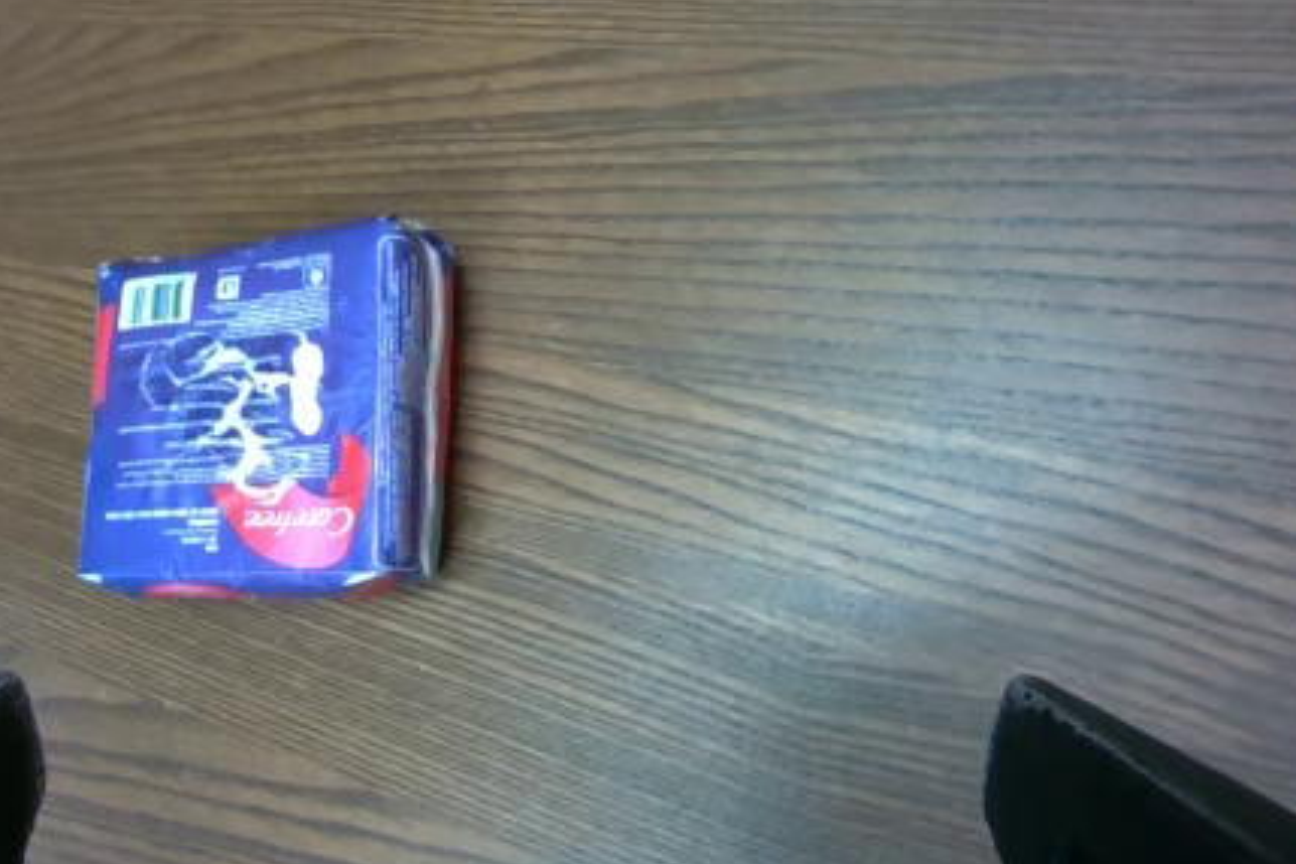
the blue packet near (270,342) real width - 12.6 cm
